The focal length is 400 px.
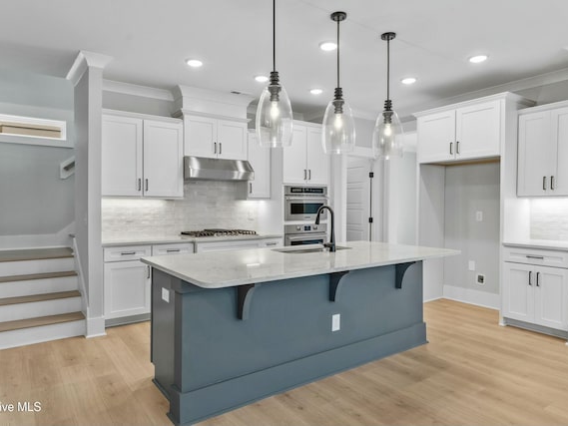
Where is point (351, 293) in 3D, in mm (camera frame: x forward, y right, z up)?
(3202, 541, -648)

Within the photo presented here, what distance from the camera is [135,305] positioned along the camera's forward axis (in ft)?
13.6

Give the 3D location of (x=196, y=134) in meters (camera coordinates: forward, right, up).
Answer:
(4.75, -1.06, 0.95)

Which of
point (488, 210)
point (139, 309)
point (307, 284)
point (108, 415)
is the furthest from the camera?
point (488, 210)

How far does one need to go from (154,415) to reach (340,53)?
3316 mm

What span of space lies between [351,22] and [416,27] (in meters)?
0.55

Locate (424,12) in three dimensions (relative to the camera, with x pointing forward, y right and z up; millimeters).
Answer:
(2957, 1032, 1475)

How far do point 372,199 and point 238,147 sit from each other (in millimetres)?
2425

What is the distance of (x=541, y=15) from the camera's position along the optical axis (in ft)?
9.95

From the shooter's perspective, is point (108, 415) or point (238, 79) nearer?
point (108, 415)

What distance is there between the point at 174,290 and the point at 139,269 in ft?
6.32

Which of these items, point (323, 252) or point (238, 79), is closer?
point (323, 252)

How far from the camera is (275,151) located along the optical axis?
5.43 metres

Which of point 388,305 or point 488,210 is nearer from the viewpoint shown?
point 388,305

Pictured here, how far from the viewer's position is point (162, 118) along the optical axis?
4501mm

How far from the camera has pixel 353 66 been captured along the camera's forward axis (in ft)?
13.4

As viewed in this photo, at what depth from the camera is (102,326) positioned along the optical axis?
384 cm

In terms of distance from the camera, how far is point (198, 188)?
5160mm

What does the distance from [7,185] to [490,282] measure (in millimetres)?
6284

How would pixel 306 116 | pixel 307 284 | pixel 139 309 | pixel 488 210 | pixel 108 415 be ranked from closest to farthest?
pixel 108 415, pixel 307 284, pixel 139 309, pixel 488 210, pixel 306 116

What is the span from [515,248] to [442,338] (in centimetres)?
126

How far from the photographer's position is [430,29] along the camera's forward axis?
3.25 m

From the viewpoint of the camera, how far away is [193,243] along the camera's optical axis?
14.7 ft
